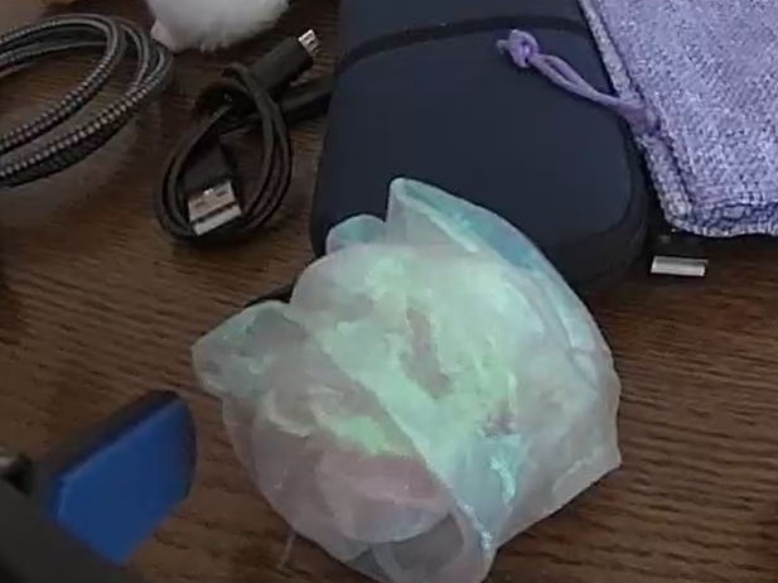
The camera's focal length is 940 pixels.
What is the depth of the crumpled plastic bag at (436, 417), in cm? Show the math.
True span ≈ 4.8 cm
Endpoints: (311, 264), (527, 528)
Apparent span = √((527 − 311)² + (528 − 264)²) = 341 px
Distance = focal length × true span / apparent span = 940 × 4.8 / 341 = 13.2 cm
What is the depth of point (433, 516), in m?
0.12
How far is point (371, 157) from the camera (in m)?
0.20
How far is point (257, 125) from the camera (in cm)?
24.6
